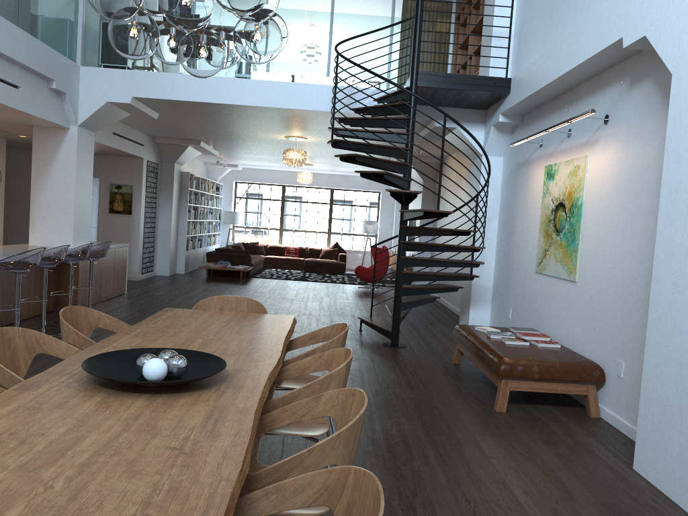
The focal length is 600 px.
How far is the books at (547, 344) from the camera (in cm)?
561.1
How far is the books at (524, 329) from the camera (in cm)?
626.0
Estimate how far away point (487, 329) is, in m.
6.192
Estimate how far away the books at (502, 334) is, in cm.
589.0
